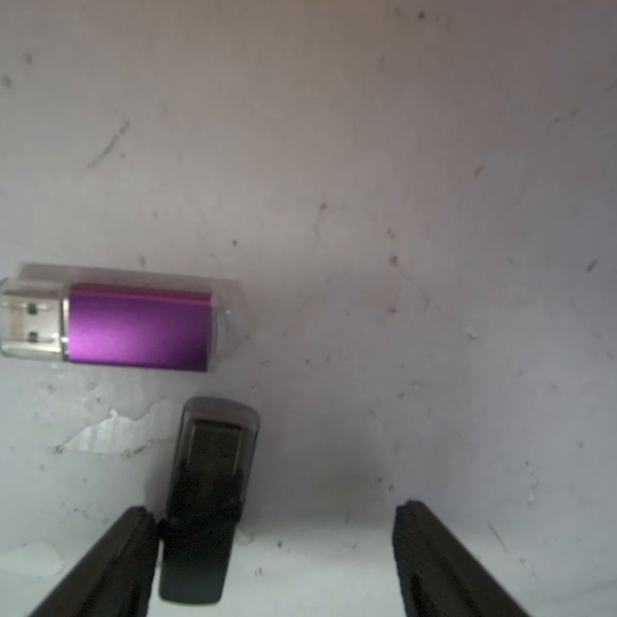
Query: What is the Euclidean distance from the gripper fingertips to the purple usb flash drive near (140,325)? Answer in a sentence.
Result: The gap between the jaw tips and the purple usb flash drive near (140,325) is about 5.9 centimeters.
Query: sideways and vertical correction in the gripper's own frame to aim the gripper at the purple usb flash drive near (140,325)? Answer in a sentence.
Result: The in-plane displacement from the gripper axis to the purple usb flash drive near (140,325) amounts to 3.0 centimeters to the left and 5.0 centimeters up.
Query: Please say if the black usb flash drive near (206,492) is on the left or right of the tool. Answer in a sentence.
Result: To grasp the black usb flash drive near (206,492), the jaws have to slide left.
